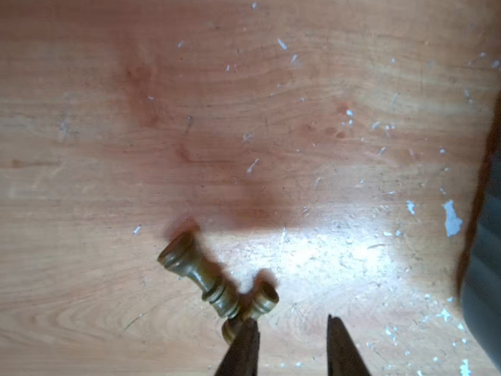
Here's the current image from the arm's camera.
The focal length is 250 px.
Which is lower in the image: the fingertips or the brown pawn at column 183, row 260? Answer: the fingertips
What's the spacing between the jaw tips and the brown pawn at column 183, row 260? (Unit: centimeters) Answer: ~5.7 cm
